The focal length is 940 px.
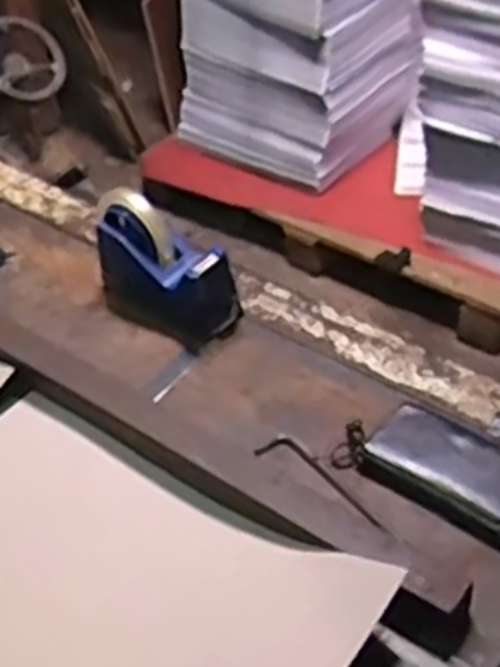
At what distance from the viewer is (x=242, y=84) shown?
247.2 cm

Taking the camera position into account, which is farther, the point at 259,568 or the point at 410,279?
the point at 410,279

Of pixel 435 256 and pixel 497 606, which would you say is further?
pixel 435 256

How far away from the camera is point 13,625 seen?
0.752 m

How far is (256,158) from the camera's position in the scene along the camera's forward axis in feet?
8.390

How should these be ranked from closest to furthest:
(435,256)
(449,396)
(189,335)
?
(449,396)
(189,335)
(435,256)

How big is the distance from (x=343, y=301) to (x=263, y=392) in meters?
1.558

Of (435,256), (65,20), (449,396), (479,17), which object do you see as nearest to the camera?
(449,396)

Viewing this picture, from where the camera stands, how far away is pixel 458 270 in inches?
85.41

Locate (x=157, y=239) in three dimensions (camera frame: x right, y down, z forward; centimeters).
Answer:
(-9.6, -9.6, 99.3)

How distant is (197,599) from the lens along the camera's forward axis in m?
0.738

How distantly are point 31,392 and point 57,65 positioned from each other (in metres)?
0.672

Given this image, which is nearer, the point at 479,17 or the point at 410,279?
the point at 479,17

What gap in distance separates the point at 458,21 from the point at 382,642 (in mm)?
1555

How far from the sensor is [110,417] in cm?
85.3

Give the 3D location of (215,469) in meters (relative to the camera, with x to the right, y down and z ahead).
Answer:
(-0.029, 0.116, 0.793)

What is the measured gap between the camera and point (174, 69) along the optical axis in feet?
9.312

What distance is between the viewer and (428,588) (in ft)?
2.228

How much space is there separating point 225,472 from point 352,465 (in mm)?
117

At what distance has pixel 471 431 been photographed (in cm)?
83.3

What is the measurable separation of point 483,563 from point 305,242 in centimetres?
167.4

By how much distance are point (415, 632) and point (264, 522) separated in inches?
6.02

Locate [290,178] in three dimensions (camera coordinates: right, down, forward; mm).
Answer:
(103, -393, 2482)
